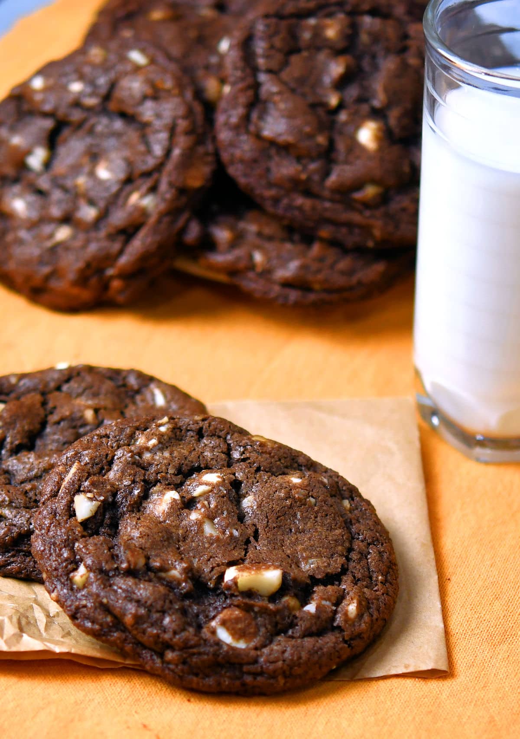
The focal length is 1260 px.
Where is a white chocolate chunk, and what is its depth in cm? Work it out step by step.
Position in the image: (255, 578)
Edge pixels: (224, 573), (281, 581)
Apparent span = √((281 − 224)² + (581 − 573)²) = 58 px
True span ≈ 1.3 cm
Depth = focal length × true span / apparent span = 1260 × 1.3 / 58 = 28.2 cm
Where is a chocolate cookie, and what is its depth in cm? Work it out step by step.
Position in the image: (212, 555)
Edge pixels: (44, 502), (390, 611)
Apparent span = √((390 − 44)² + (611 − 502)²) = 363 px
True span ≈ 8.4 cm
Depth = focal length × true span / apparent span = 1260 × 8.4 / 363 = 29.2 cm
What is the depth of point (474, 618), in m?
0.31
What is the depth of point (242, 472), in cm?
30.7
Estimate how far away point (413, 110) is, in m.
0.37
